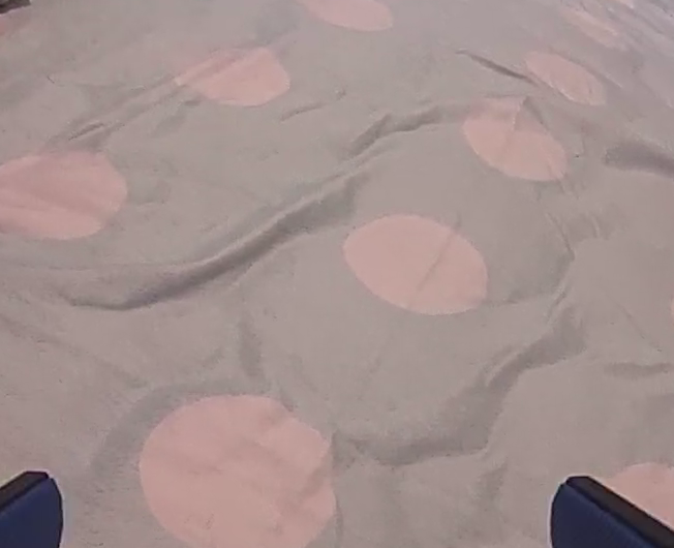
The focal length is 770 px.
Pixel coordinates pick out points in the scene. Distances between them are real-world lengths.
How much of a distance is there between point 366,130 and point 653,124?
26.0 cm

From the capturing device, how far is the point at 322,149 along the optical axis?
428 mm

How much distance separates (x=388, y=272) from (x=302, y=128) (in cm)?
11.6

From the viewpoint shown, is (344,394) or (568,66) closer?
(344,394)

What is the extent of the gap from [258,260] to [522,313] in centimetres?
13.0

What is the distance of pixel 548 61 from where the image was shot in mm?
595

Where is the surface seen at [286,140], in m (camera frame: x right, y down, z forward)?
(-0.028, -0.074, 0.427)

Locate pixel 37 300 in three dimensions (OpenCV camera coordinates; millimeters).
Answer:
(-124, 10, 307)

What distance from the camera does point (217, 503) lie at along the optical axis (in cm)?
26.4

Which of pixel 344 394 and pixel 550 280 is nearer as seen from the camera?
pixel 344 394

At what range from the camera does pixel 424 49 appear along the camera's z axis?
0.56 m

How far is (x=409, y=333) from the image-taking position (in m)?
0.34

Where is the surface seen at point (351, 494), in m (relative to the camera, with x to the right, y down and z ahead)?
(0.006, 0.082, 0.281)

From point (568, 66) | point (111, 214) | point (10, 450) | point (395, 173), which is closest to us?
point (10, 450)

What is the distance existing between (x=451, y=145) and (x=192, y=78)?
0.530 feet

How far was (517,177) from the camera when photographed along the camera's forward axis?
18.08 inches

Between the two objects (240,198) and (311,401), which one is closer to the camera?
(311,401)

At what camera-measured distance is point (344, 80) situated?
1.616 ft

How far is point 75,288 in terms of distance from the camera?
0.32 m

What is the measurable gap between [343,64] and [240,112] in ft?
0.34

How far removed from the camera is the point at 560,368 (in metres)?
0.35

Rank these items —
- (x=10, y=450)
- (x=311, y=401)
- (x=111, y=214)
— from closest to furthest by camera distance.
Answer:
(x=10, y=450), (x=311, y=401), (x=111, y=214)
